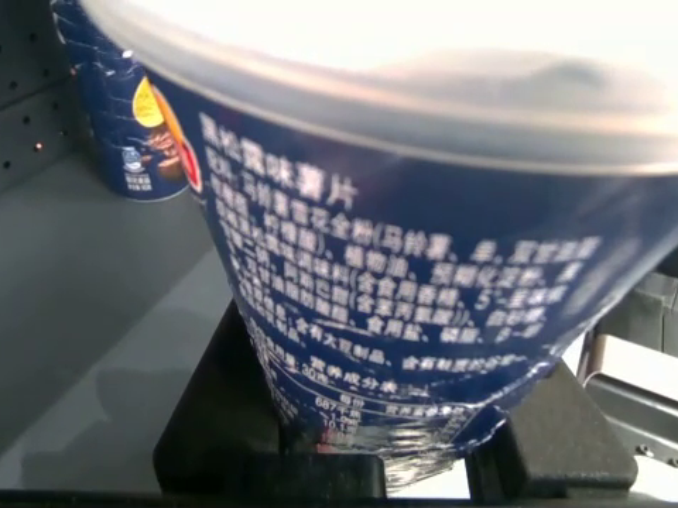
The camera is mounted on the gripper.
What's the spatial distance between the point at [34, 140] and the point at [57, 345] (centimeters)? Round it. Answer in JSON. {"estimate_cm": 18}
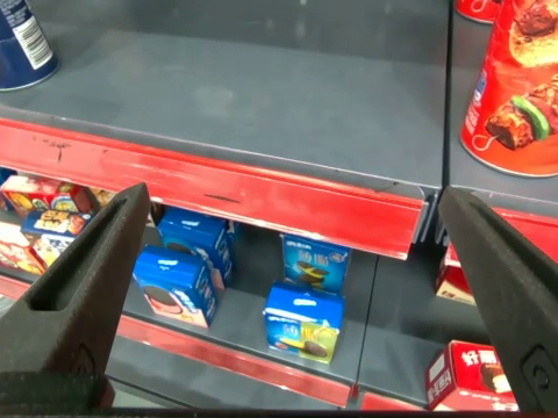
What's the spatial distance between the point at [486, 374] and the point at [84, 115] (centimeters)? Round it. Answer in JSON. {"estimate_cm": 51}
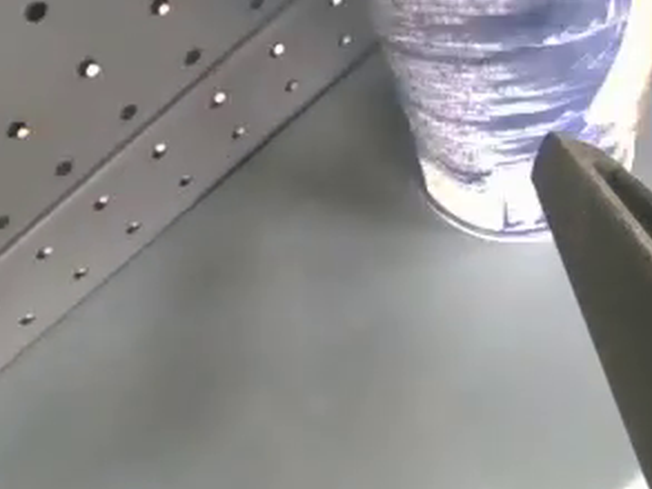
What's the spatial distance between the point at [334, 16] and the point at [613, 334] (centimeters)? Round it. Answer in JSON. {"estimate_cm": 17}
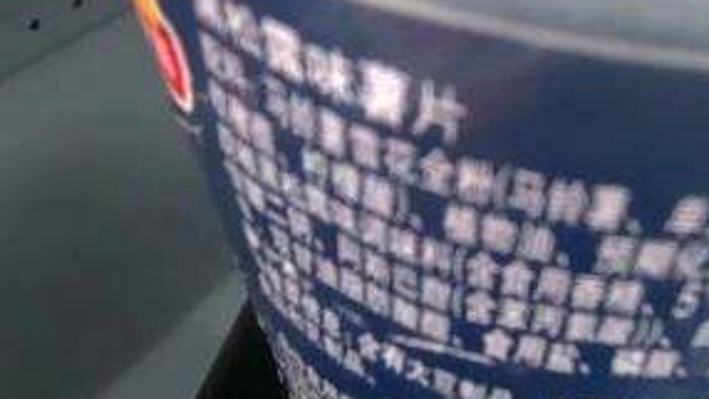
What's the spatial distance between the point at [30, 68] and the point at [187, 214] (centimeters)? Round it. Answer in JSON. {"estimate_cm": 13}
